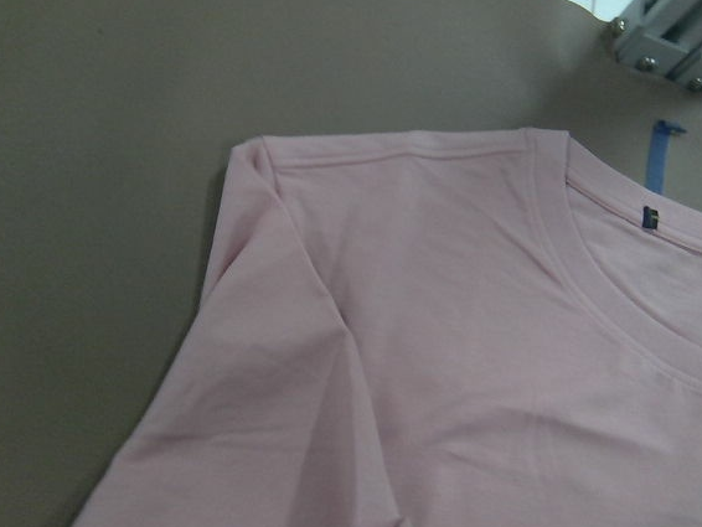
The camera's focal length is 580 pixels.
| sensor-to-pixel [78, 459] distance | 19.9 cm. |
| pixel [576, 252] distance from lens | 27.0 cm. |
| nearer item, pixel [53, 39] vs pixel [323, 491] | Pixel [323, 491]. |
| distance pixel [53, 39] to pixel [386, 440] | 22.2 cm. |
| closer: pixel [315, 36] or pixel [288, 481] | Pixel [288, 481]. |
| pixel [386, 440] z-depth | 22.1 cm. |
